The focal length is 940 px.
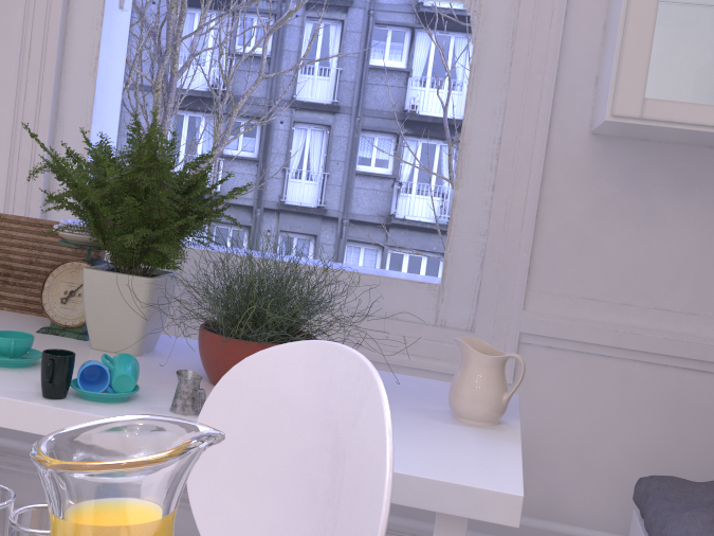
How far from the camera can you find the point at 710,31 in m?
1.91

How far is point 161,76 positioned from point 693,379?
8.66ft

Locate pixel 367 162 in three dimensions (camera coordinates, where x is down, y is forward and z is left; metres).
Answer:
(-0.65, 5.80, -0.06)

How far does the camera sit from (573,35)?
2.33 meters

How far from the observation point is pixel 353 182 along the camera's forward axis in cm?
582

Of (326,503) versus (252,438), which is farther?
(252,438)

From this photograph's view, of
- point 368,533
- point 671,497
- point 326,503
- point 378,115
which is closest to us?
point 368,533

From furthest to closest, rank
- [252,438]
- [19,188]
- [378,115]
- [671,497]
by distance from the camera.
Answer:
[378,115]
[19,188]
[671,497]
[252,438]

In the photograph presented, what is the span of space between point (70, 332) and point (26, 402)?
1.85 ft

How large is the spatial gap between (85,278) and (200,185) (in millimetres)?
319

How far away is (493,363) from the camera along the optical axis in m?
1.79

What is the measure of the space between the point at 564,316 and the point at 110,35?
146cm

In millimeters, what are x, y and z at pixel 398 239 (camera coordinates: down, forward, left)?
(-174, 5801, -253)

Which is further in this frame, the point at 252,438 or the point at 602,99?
the point at 602,99

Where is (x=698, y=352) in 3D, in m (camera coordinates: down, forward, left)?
(0.20, 2.32, -0.82)

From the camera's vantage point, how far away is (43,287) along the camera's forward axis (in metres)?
2.11

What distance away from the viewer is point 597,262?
7.74ft

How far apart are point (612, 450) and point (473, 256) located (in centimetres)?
59

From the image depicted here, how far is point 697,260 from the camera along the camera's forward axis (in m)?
2.32

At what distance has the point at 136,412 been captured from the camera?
1.56m

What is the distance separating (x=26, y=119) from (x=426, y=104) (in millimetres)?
3467

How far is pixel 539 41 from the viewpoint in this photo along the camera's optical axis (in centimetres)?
233

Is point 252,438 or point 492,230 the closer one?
point 252,438
